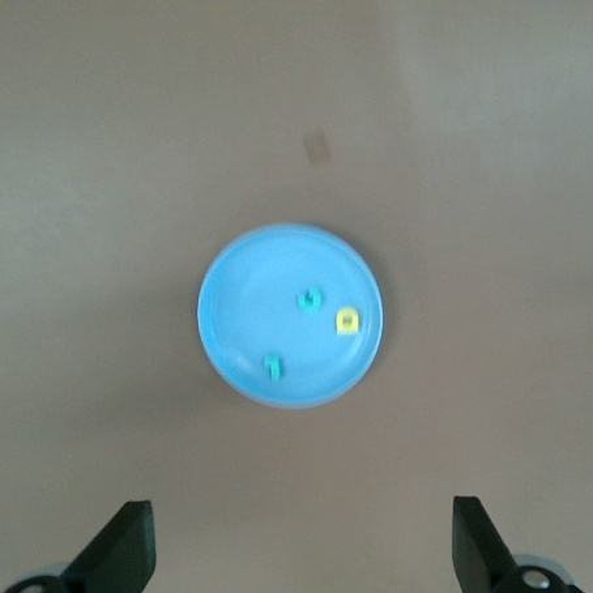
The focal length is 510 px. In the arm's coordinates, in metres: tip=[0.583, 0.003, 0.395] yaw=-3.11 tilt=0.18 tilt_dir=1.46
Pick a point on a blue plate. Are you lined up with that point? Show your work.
Blue plate: pixel (243, 281)
Where the gripper would land: (337, 281)
Gap right in the image ≈ -0.102 m
Gap up in the image ≈ 0.002 m
Image right, in the arm's axes = (cos(yaw), sin(yaw)) = (cos(-3.11), sin(-3.11)) = (-1.000, -0.032)
Image up, in the arm's axes = (-sin(yaw), cos(yaw)) = (0.032, -1.000)
Move = gap right × image right + gap up × image up = -0.102 × (-1.000, -0.032) + 0.002 × (0.032, -1.000) = (0.102, 0.001) m
New position = tip + move = (0.583, 0.003) + (0.102, 0.001) = (0.685, 0.004) m
Length of the move = √(0.102² + 0.001²) = 0.102 m
Lined up (within 0.02 m)? 0.102 ≥ 0.02, so no
